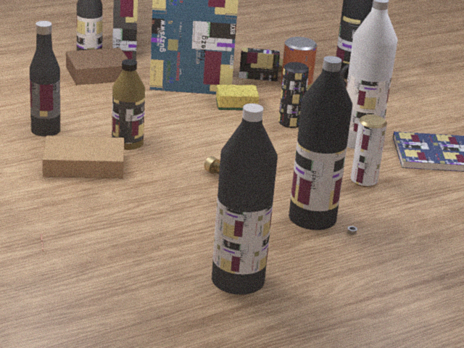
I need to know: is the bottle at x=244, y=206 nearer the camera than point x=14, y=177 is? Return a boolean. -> true
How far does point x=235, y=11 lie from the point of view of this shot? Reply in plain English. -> The distance from the camera to point x=235, y=11 comes out to 2.22 m.
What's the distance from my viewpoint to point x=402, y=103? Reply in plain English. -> The camera is separated from point x=402, y=103 by 2.34 m.
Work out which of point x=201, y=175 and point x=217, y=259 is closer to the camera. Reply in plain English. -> Of point x=201, y=175 and point x=217, y=259, the shallower in depth is point x=217, y=259.
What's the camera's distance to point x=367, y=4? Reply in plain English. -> The estimated depth of point x=367, y=4 from the camera is 2.35 m.
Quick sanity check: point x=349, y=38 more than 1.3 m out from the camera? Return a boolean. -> true
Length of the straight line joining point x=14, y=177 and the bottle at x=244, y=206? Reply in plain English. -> The vector from point x=14, y=177 to the bottle at x=244, y=206 has a length of 0.56 m.
